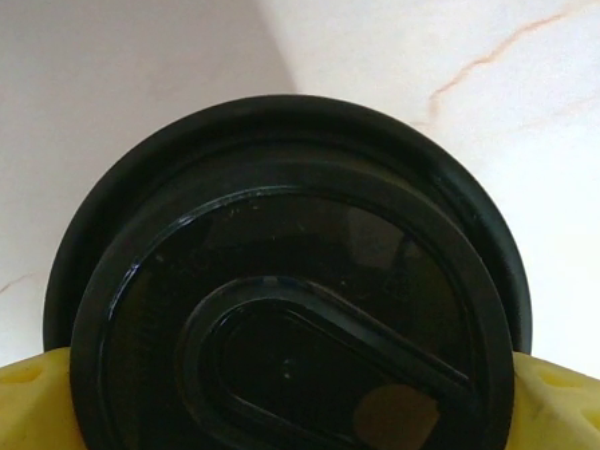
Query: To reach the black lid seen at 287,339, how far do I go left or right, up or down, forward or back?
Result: Left: 0.1 centimetres, then up: 1.3 centimetres, then back: 0.4 centimetres.
